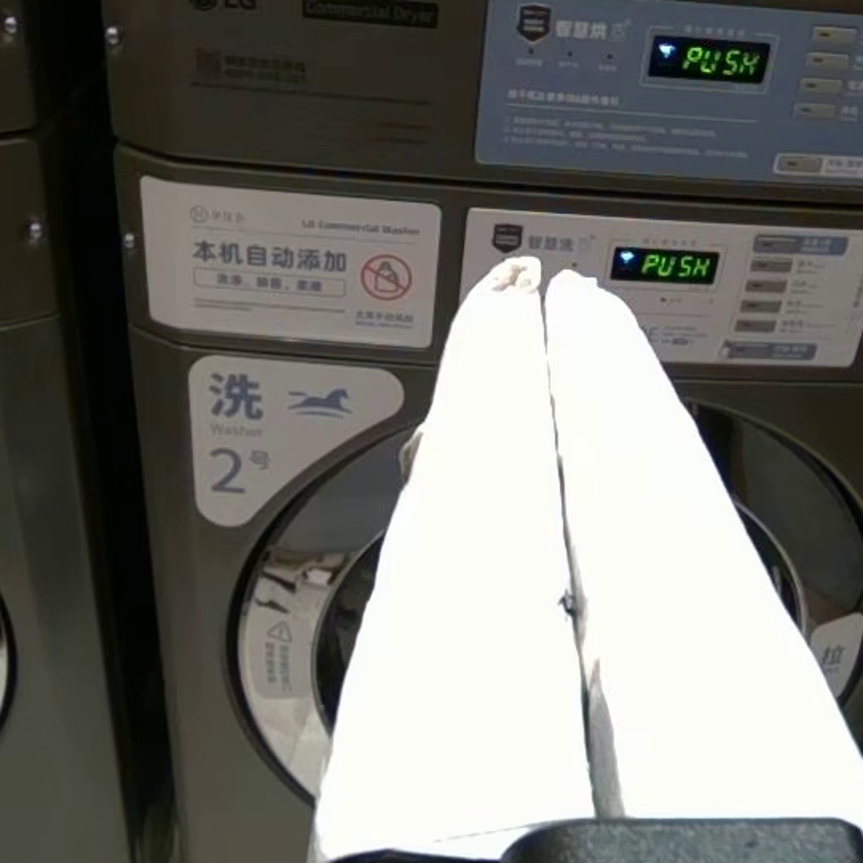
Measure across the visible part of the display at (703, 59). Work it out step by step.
Physical size: about 6.8 cm
Edge pixels: (652, 56), (768, 64)
Apparent size = sqrt((768 - 652)^2 + (64 - 56)^2) = 116 px
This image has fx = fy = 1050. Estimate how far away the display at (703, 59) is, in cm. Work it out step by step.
Depth = focal length * physical size / apparent size = 1050 * 6.8 / 116 = 61.6 cm
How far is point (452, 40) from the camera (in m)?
0.58
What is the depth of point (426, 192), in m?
0.63
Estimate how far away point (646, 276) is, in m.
0.67
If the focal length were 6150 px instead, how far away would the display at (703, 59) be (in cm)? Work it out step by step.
Depth = focal length * physical size / apparent size = 6150 * 6.8 / 116 = 360.5 cm
